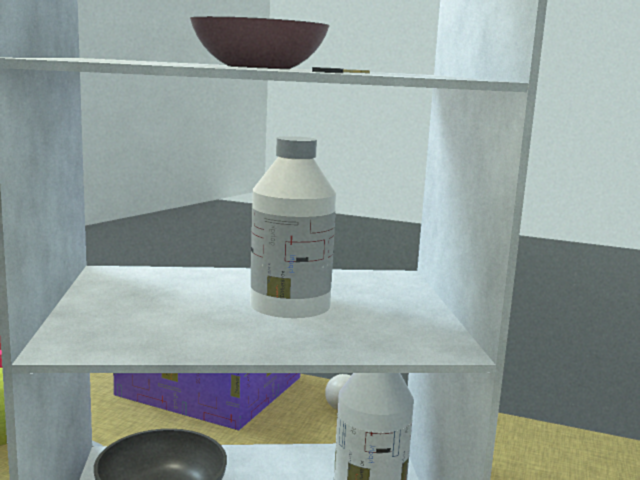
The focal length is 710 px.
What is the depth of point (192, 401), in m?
0.741
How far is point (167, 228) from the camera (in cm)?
451.7
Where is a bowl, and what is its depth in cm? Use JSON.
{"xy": [259, 40], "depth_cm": 45.9}
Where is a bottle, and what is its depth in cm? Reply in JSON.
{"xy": [292, 234], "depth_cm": 51.0}
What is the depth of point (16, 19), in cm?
42.1
